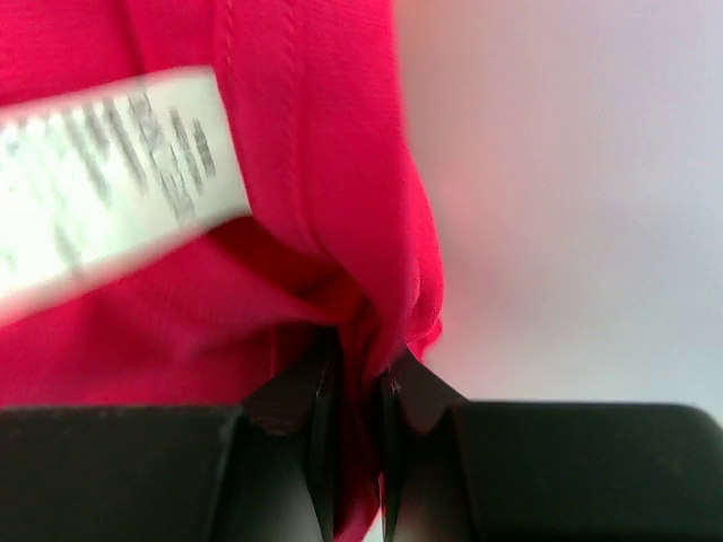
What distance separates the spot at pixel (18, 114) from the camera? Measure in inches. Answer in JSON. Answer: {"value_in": 4.7}
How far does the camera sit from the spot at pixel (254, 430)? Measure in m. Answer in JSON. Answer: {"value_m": 0.041}
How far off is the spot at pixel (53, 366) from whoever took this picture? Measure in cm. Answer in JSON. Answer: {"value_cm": 13.5}
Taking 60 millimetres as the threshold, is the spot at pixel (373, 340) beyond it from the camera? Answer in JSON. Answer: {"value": true}
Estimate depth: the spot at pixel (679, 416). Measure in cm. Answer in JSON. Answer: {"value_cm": 3.3}
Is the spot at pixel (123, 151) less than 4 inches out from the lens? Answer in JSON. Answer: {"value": false}
